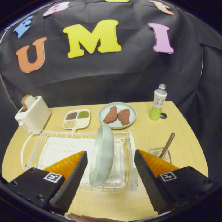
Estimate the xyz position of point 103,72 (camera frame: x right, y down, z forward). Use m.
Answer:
(-0.049, -0.287, 0.602)

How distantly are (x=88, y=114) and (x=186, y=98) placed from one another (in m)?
0.880

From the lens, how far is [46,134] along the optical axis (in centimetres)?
43.3

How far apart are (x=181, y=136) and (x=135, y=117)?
0.267m

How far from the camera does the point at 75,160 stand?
10.9 cm

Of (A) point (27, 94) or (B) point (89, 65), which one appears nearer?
(B) point (89, 65)

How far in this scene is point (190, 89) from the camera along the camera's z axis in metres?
0.664

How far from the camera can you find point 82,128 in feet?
1.607

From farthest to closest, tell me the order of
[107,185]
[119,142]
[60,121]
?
[60,121] > [119,142] > [107,185]

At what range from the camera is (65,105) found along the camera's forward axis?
0.764 metres

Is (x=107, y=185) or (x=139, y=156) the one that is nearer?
(x=139, y=156)

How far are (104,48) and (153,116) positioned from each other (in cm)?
53.6

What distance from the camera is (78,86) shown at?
658 mm

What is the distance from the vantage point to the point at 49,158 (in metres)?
0.328

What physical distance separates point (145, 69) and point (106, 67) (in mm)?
261

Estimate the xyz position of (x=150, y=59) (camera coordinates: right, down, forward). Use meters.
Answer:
(0.263, -0.391, 0.536)

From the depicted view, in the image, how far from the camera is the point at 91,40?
0.442 metres

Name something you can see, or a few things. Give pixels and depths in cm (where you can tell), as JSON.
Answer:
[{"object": "brown wooden handle", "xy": [167, 144], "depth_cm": 24.0}, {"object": "small wire basket", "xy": [157, 153]}, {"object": "white toaster", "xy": [33, 115], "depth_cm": 40.7}, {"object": "pale green plate", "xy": [102, 154]}, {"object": "green bottle", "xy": [158, 102], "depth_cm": 42.4}, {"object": "white cord", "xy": [23, 148]}]
